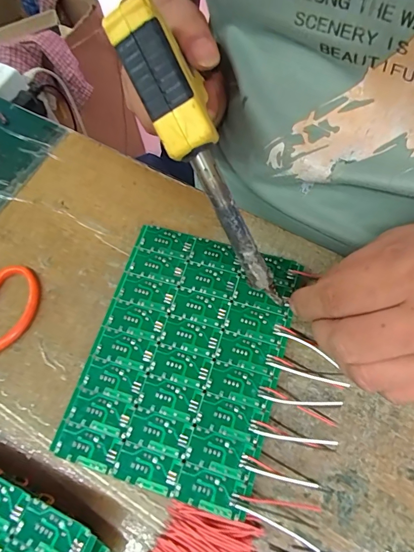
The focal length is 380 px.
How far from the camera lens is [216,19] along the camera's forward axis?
261 millimetres

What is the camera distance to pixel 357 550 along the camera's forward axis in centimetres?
20.1

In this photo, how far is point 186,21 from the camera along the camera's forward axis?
23.2cm

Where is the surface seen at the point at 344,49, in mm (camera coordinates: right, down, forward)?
(76, -125, 208)

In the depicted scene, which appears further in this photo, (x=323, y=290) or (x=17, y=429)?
(x=17, y=429)

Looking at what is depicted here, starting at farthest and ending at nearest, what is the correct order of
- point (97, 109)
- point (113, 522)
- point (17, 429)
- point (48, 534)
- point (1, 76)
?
point (97, 109), point (1, 76), point (17, 429), point (113, 522), point (48, 534)

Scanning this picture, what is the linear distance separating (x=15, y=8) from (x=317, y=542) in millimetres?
1217

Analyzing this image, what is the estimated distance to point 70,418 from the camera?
0.728 ft

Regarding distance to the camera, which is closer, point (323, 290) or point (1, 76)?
point (323, 290)

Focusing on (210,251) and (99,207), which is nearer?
(210,251)

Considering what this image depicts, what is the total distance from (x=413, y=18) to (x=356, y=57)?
34 mm

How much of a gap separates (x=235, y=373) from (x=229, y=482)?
0.058 m

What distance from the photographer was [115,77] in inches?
35.70

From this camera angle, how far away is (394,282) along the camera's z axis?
0.169 metres

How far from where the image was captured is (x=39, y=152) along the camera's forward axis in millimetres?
317

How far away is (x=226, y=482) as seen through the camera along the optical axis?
8.11 inches

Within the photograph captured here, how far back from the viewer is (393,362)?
7.03 inches

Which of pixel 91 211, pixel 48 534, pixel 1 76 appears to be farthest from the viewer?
pixel 1 76

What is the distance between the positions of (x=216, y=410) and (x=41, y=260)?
0.547ft

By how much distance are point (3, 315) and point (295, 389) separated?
0.671ft

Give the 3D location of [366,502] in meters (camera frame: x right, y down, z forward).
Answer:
(0.089, 0.126, 0.210)

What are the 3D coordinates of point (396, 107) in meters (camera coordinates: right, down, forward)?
(0.105, -0.094, 0.209)

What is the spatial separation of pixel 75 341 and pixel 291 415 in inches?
5.82
